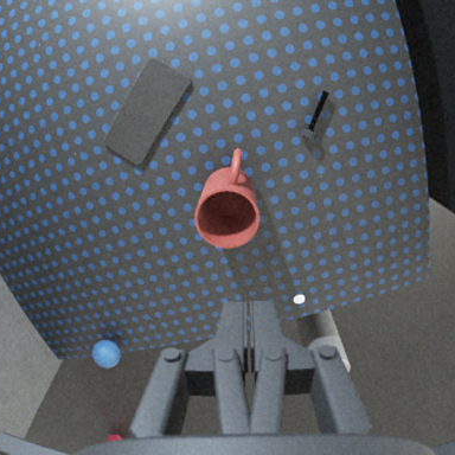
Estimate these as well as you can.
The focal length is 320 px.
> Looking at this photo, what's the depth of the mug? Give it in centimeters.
45.6
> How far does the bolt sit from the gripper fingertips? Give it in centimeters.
34.6
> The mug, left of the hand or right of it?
left
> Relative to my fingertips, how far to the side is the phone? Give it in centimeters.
left 13.5
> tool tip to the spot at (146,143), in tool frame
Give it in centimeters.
left 13.8 / up 1.2 / forward 33.5
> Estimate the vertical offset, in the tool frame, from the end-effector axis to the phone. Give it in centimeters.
up 5.8
